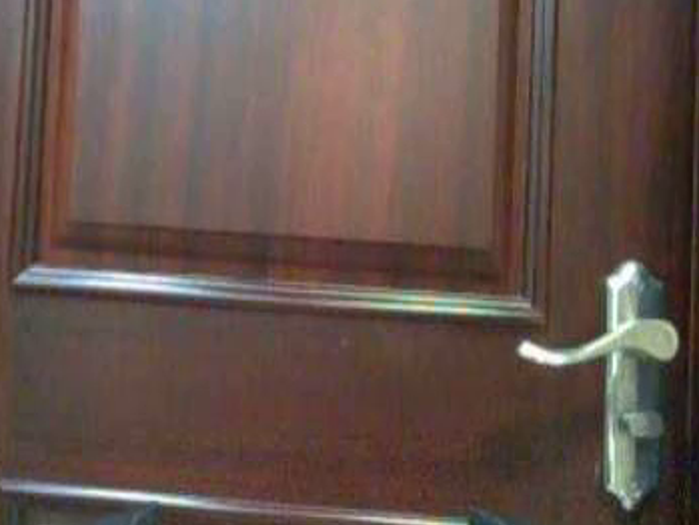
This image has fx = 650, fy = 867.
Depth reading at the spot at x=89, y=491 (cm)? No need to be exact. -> 51 centimeters.
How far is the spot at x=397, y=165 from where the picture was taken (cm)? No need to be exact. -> 55 centimeters.
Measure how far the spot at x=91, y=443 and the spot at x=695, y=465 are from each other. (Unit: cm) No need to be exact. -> 47 centimeters.
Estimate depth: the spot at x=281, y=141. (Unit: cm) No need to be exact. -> 54 centimeters.
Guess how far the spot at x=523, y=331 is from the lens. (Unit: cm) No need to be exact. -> 54 centimeters.
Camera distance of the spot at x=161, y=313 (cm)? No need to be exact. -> 52 centimeters.
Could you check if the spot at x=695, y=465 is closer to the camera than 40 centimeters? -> No.
